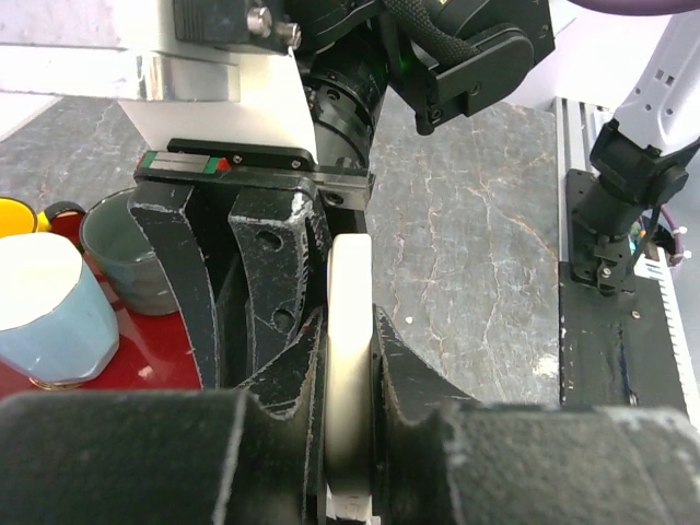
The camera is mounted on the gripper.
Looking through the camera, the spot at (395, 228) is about 504 mm away.
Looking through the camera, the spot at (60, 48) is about 84 mm away.
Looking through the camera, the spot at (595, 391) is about 394 mm away.
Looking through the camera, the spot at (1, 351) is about 278 mm away.
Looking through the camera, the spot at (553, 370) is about 405 mm away.
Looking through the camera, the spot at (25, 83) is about 88 mm away.
